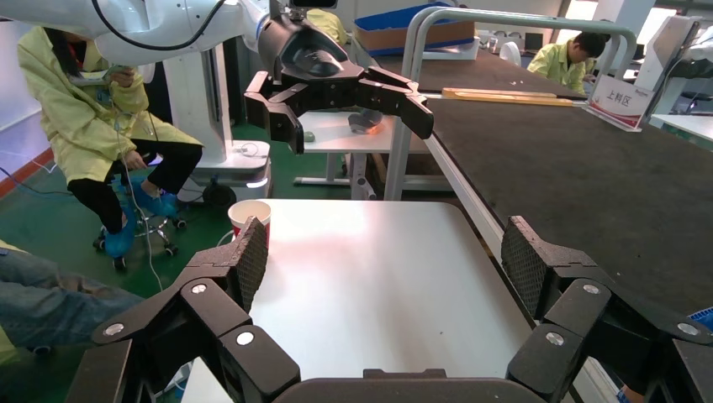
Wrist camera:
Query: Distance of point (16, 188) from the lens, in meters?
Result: 2.445 m.
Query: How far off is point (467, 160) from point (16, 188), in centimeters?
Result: 305.0 cm.
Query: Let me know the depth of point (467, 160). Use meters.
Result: 0.724 m.
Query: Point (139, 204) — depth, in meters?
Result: 1.844 m.
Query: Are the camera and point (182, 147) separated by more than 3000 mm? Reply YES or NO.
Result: NO.
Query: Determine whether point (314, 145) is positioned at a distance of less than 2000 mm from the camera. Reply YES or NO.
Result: YES.
